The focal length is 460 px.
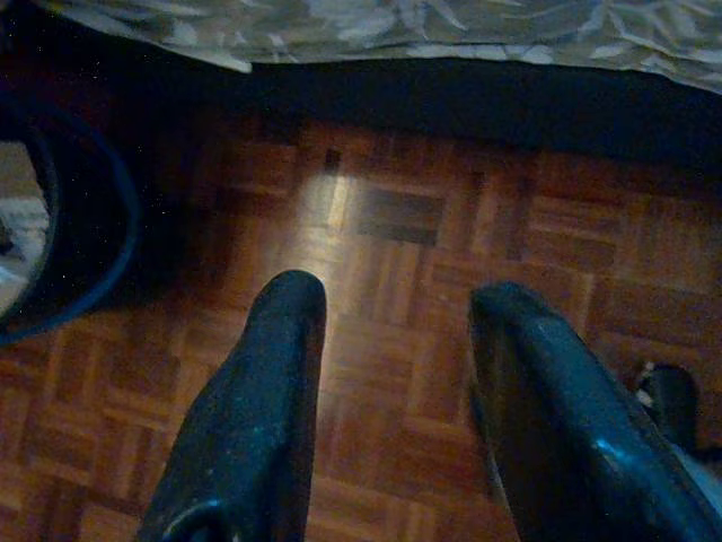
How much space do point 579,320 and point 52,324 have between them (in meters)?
0.68

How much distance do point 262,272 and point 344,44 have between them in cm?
37.7

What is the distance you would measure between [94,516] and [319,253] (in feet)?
1.87

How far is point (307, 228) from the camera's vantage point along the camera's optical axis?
2.356 ft

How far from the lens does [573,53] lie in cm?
40.7

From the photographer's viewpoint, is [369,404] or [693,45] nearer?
[693,45]

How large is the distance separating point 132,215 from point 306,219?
0.25m

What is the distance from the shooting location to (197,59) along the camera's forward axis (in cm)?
53.7

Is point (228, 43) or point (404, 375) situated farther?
point (404, 375)

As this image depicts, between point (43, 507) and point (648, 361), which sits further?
point (43, 507)

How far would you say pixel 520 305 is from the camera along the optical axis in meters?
0.08

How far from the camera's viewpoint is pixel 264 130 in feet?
2.43

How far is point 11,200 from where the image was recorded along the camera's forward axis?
0.60 metres

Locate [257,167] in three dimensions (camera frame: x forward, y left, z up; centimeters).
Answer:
(73.7, 17.5, 16.5)

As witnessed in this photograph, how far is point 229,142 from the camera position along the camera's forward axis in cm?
75.0

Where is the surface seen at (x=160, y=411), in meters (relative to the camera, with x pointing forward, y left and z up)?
(0.729, 0.330, -0.226)

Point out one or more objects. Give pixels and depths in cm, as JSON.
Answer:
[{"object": "dark round bin", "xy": [56, 226], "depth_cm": 46.9}]

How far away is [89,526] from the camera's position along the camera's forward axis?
74.2cm
